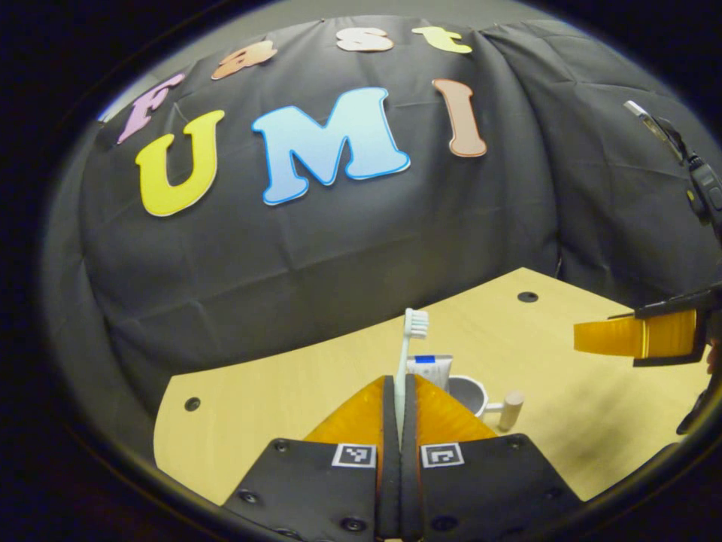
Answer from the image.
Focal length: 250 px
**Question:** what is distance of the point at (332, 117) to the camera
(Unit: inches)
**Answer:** 19.3 in, roughly.

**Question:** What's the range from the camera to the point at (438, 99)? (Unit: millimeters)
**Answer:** About 503 mm.

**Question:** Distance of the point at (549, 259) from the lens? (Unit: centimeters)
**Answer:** Looks like 73.5 cm.

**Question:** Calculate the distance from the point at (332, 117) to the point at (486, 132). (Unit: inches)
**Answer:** approx 17.9 in

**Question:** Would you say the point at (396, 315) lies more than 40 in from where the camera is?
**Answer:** no

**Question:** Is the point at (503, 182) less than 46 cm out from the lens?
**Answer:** no

